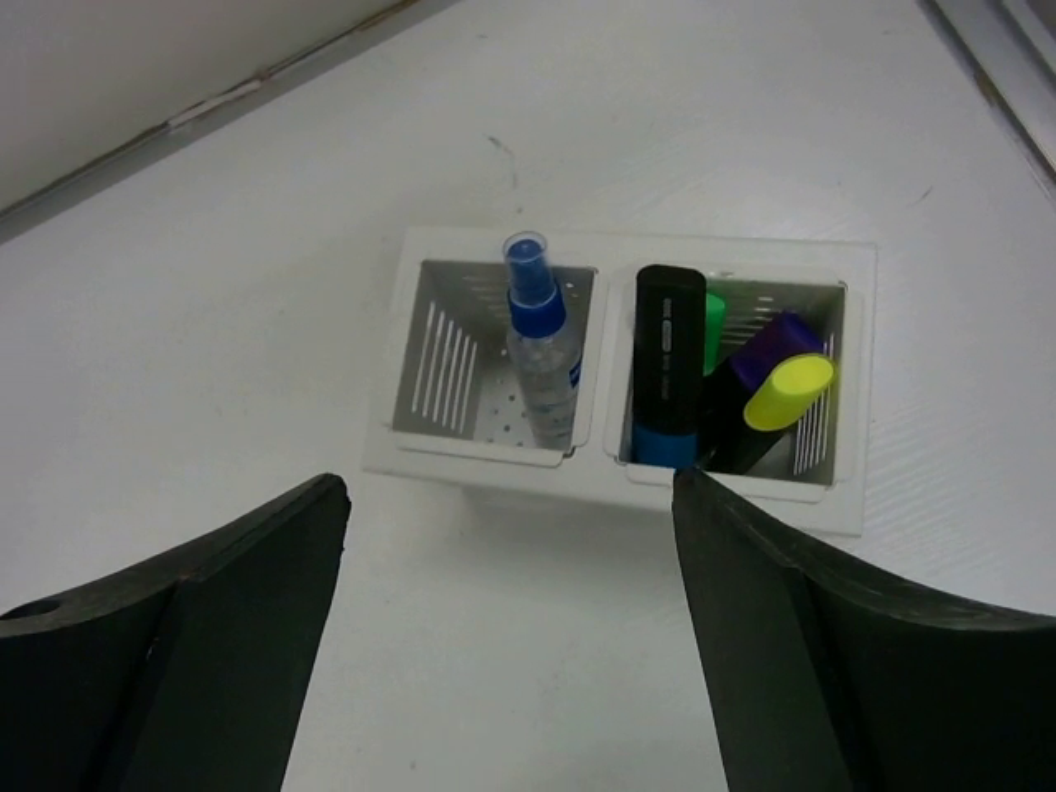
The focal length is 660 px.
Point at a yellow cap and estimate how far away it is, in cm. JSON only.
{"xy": [794, 386], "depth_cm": 23.2}
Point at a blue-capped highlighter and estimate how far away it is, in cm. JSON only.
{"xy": [672, 292], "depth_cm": 22.0}
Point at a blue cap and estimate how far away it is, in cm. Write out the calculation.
Pixel: (537, 304)
Edges: (525, 232), (541, 337)
Apparent size = sqrt((541 - 525)^2 + (337 - 232)^2) = 106 px
Real size ≈ 4.3 cm
Distance = focal length * real size / apparent size = 660 * 4.3 / 106 = 26.8 cm
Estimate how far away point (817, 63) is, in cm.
38.7
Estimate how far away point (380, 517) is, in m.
0.395
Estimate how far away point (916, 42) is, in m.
0.376
